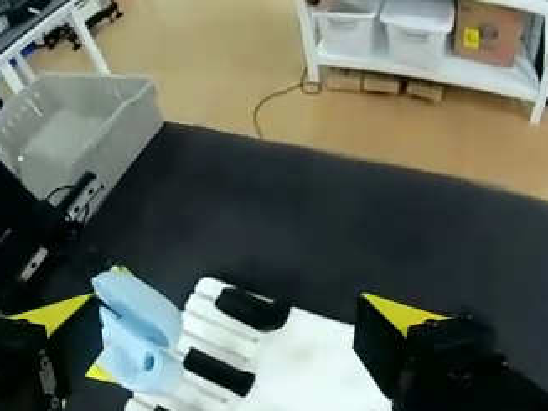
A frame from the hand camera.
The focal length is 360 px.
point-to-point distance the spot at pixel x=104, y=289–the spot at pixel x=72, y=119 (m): 0.571
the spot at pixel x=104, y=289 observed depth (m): 0.133
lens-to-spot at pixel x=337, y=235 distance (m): 0.350
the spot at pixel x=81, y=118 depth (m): 0.570
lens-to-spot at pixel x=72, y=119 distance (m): 0.575
